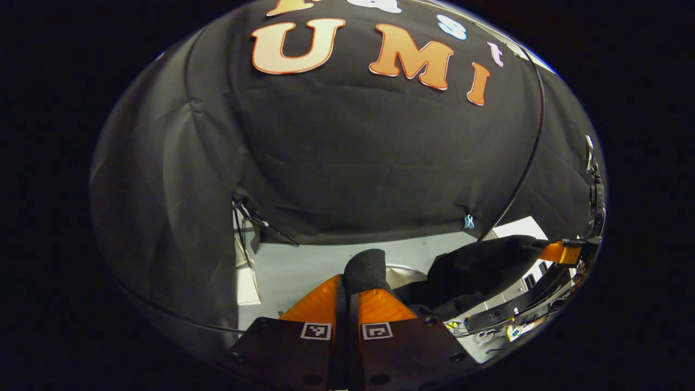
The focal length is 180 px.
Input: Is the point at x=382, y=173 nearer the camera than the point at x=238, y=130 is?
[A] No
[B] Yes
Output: A
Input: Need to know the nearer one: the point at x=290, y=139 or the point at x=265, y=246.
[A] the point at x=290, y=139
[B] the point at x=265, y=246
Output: A
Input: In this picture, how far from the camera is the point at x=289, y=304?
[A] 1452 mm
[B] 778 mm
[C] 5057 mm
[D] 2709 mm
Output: B
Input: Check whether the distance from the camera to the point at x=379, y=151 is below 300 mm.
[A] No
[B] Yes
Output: A
